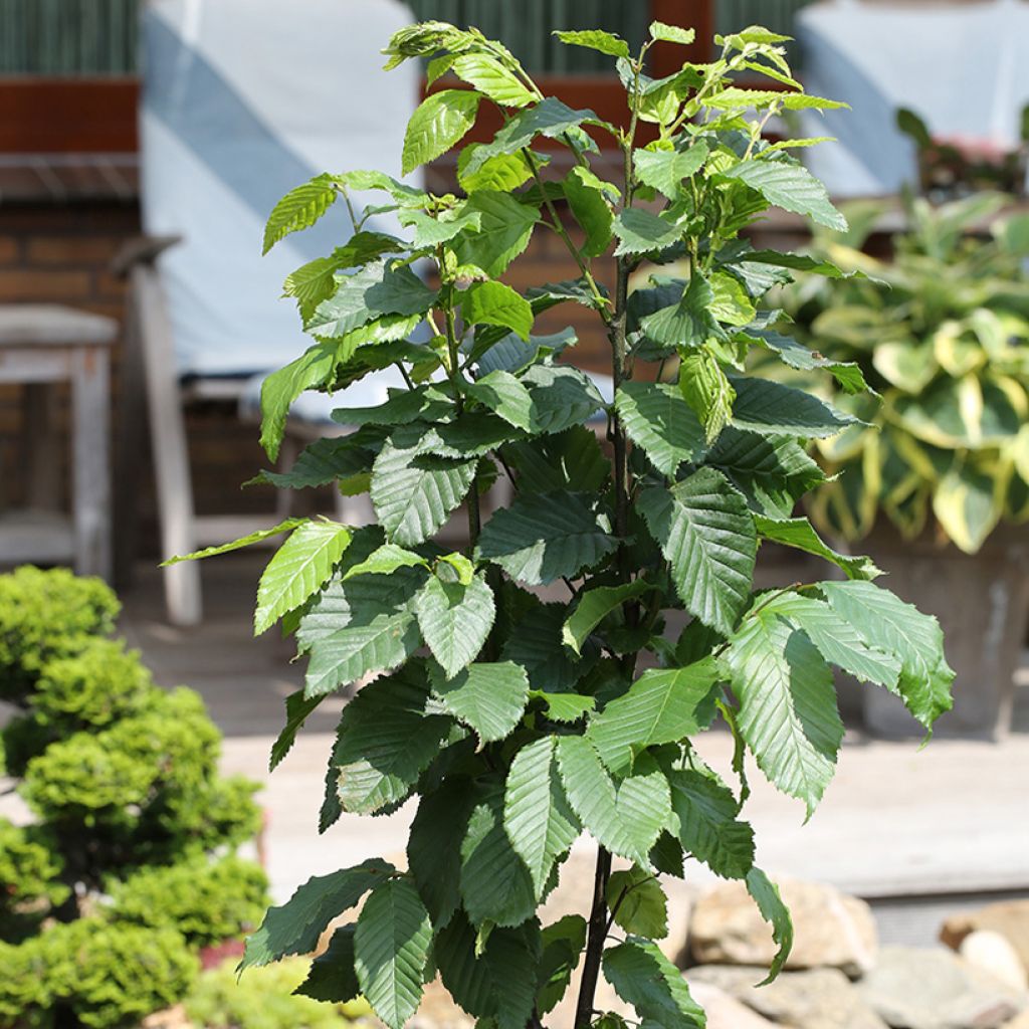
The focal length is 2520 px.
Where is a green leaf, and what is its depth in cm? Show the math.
Location: (785, 704)
Endpoints: (759, 612), (814, 808)
Size in the image = sqrt((814 - 759)^2 + (808 - 612)^2) = 204 px
True size ≈ 12.3 cm
Distance from the camera = focal length * true size / size in the image = 2520 * 12.3 / 204 = 151.9 cm
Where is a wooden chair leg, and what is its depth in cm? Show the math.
Location: (169, 451)
Endpoints: (147, 268), (187, 624)
Size in the image = sqrt((187 - 147)^2 + (624 - 268)^2) = 358 px
True size ≈ 56.5 cm
Distance from the camera = focal length * true size / size in the image = 2520 * 56.5 / 358 = 397.7 cm
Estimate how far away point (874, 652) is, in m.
1.534
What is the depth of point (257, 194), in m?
4.376
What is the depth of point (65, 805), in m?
2.197
